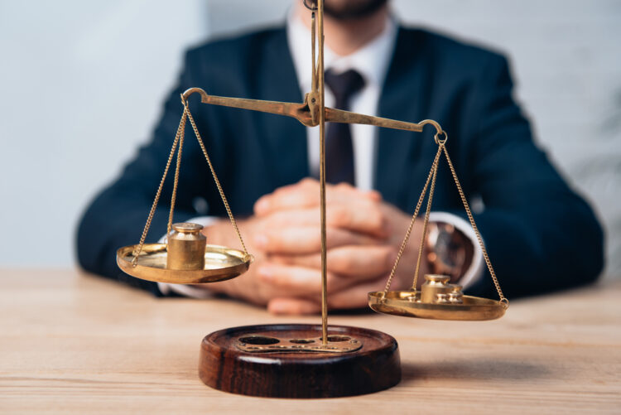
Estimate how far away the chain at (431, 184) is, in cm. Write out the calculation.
Opposite edges: (415, 124), (415, 291)
Actual span ≈ 10.3 cm
Apparent span = 291 - 124 = 167 px
Focal length ≈ 1000 px
Distance from the camera = focal length * actual span / apparent span = 1000 * 10.3 / 167 = 61.7 cm
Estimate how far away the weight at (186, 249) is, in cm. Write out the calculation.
Opposite edges: (186, 222), (186, 270)
Actual span ≈ 3.1 cm
Apparent span = 270 - 222 = 48 px
Distance from the camera = focal length * actual span / apparent span = 1000 * 3.1 / 48 = 64.6 cm
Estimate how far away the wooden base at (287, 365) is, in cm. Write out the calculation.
Opposite edges: (198, 360), (400, 360)
Actual span ≈ 12.7 cm
Apparent span = 400 - 198 = 202 px
Distance from the camera = focal length * actual span / apparent span = 1000 * 12.7 / 202 = 62.9 cm
